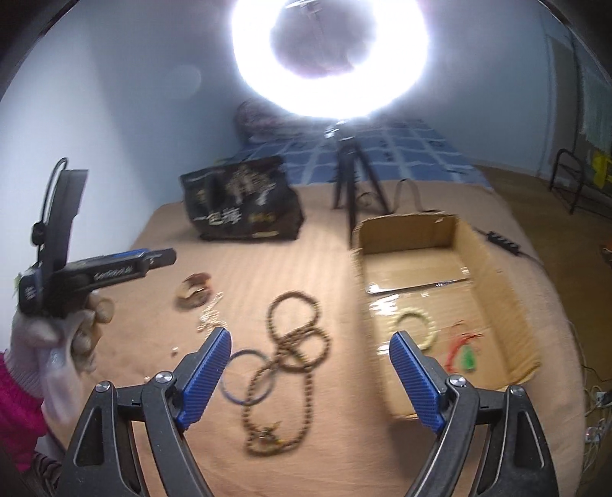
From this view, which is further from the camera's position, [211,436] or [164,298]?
[164,298]

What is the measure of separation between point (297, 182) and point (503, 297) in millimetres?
566

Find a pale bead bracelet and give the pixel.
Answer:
[415,325]

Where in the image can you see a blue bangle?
(247, 377)

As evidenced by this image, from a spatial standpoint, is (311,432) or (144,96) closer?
(311,432)

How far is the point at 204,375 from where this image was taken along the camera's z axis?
0.08 meters

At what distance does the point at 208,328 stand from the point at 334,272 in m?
0.20

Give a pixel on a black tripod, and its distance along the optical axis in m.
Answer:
(350, 183), 0.350 m

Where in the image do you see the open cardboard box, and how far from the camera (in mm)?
(493,267), 227 mm

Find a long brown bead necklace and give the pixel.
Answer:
(293, 350)

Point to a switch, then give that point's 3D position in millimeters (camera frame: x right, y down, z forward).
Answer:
(501,239), at (348, -48, 315)

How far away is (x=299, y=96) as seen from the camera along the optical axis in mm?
279

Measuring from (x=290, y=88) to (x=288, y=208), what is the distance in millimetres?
199

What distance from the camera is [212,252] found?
0.44 metres

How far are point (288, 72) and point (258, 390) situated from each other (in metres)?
0.43

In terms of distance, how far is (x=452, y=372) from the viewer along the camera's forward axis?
0.20 meters

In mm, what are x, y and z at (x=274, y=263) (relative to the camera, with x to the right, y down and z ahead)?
(-55, -3, 388)

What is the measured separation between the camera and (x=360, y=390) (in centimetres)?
22.1

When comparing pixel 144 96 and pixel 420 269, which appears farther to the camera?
pixel 144 96

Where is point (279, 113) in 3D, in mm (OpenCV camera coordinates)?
(-133, -725, 944)

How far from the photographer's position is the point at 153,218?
60.9 centimetres

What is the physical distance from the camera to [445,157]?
2.154ft

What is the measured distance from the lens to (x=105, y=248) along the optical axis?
1.506 ft
